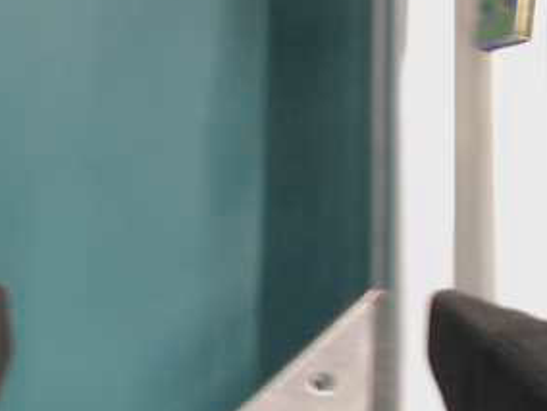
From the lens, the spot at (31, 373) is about 240 millimeters away.
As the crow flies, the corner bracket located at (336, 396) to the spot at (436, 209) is 40 millimeters.
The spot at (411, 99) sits 236 millimeters from the camera.
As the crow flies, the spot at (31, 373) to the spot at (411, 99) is 91 millimeters.
